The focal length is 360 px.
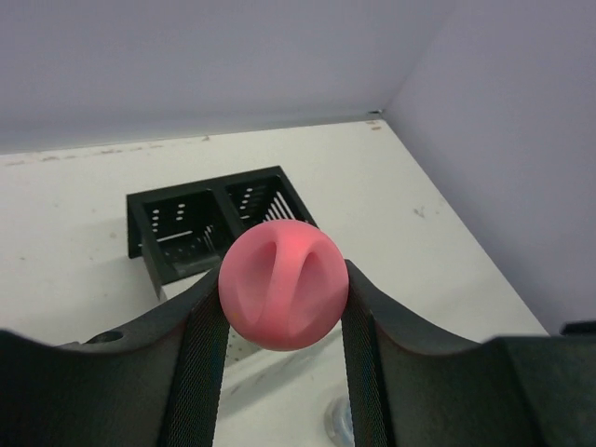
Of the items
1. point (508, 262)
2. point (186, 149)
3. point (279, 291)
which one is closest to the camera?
point (279, 291)

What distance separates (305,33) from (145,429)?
0.64 m

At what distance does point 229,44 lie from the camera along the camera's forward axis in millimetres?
551

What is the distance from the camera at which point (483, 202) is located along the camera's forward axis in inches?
29.59

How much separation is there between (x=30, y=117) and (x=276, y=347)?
0.57 m

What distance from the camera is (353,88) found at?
78.4 centimetres

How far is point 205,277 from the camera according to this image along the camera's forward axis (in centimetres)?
12.6

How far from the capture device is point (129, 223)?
0.40 m

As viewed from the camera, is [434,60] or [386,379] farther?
[434,60]

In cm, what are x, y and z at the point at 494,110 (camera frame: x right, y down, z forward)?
(37.0, -22.4, 69.7)

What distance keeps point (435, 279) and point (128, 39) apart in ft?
1.96

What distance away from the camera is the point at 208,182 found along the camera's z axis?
0.41 metres

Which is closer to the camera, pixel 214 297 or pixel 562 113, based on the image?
pixel 214 297

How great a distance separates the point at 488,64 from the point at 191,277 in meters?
0.68

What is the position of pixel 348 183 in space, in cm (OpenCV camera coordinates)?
(8.5, -8.1, 69.3)

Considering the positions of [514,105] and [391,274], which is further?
[514,105]

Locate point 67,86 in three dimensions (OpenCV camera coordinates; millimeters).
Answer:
(-321, -190, 487)

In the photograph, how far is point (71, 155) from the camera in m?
0.52

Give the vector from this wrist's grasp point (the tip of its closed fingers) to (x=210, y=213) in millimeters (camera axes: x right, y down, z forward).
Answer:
(-101, -39, 280)

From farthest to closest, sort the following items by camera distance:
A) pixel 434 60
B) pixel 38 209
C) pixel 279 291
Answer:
pixel 434 60, pixel 38 209, pixel 279 291

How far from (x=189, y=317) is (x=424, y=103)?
84.4 cm

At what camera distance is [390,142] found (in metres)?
0.82

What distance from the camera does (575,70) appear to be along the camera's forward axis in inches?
22.89

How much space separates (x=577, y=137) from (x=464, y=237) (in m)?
0.25

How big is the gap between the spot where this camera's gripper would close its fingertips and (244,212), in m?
0.35

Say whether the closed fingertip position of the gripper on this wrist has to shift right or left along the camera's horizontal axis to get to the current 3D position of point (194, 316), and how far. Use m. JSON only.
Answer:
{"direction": "left", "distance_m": 0.020}

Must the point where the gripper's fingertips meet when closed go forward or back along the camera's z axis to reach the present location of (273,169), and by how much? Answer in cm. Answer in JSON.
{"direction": "forward", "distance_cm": 31.2}
